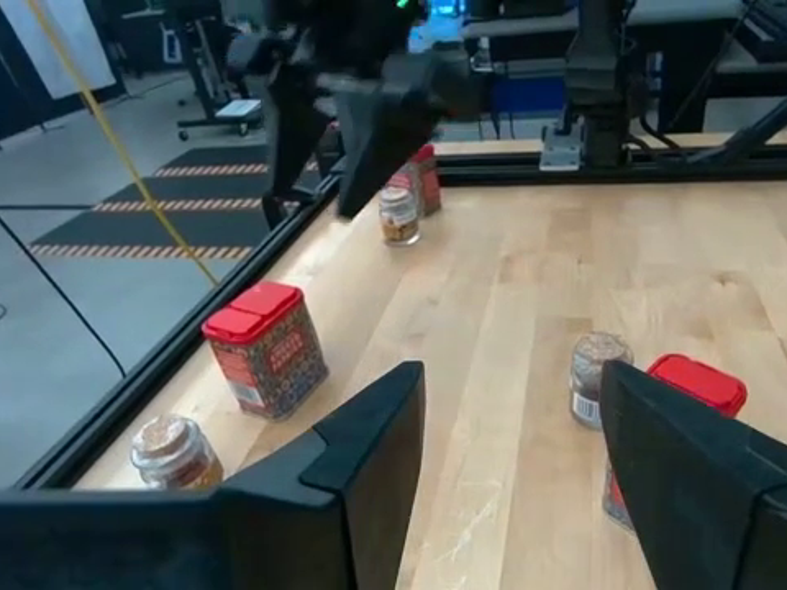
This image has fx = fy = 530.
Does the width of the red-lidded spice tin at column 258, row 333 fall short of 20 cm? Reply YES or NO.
YES
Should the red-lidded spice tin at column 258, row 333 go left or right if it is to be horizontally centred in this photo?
Right
